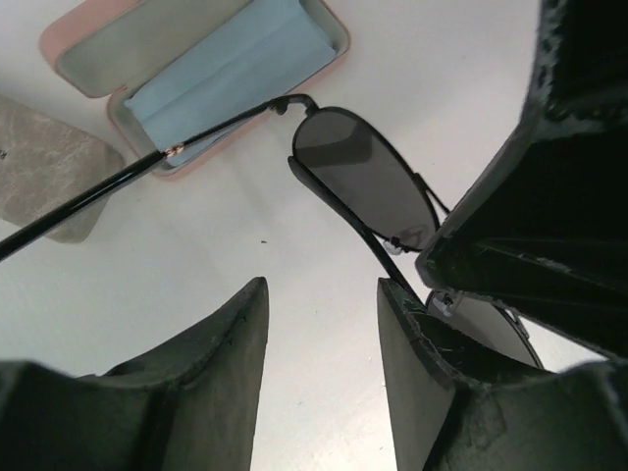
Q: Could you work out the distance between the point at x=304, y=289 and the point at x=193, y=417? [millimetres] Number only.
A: 210
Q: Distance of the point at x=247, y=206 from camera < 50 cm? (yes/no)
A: Yes
